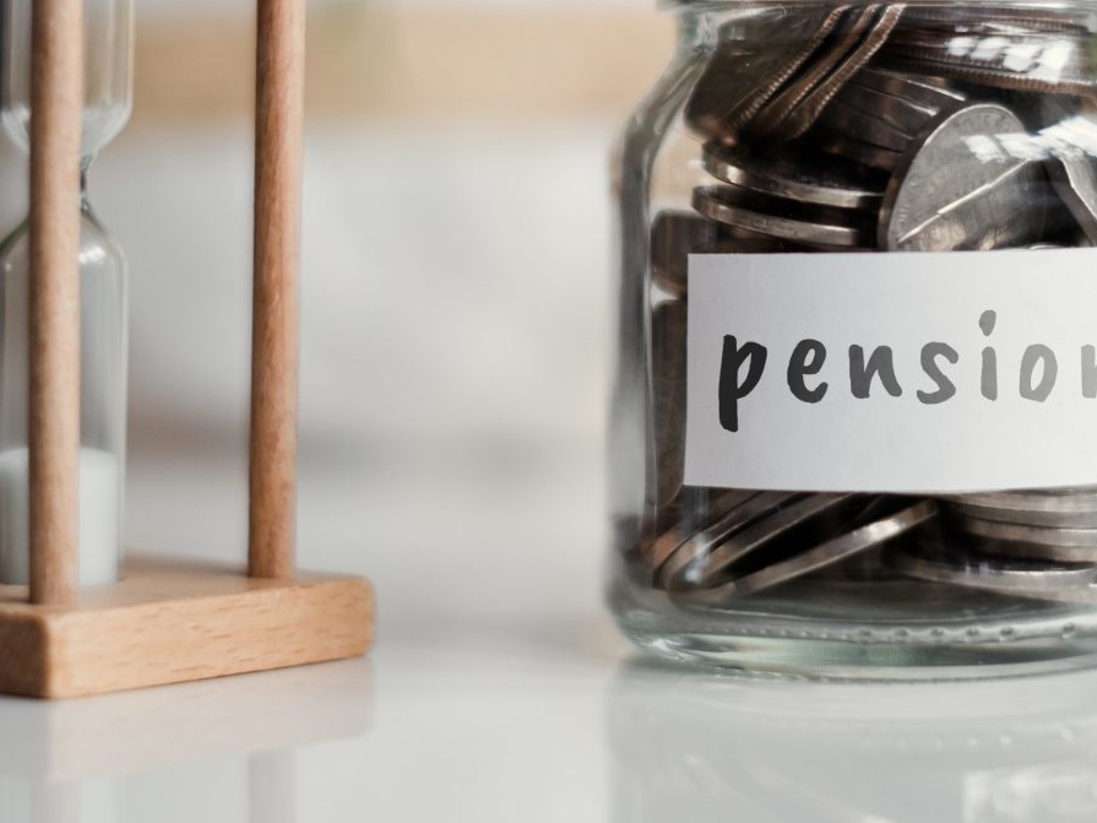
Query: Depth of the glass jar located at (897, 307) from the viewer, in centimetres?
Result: 33 cm
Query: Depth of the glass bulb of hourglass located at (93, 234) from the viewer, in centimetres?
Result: 35 cm
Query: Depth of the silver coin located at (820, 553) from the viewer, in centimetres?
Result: 33 cm
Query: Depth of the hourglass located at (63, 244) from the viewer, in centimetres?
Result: 33 cm
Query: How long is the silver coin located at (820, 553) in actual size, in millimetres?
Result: 27 mm
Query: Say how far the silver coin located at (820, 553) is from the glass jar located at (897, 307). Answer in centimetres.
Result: 3 cm
